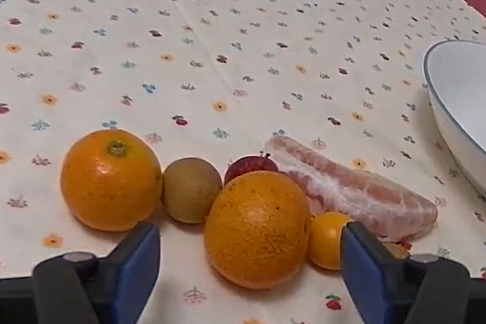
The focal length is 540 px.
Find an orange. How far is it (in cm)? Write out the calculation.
Position in the image: (256, 228)
Edges: (234, 285), (285, 175)
Apparent size = √((285 − 234)² + (285 − 175)²) = 121 px
Physical size ≈ 4.3 cm
Distance from the camera = focal length × physical size ÷ apparent size = 540 × 4.3 ÷ 121 = 19.2 cm
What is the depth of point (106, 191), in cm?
18.2
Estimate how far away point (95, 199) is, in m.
0.182
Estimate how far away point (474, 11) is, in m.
0.593
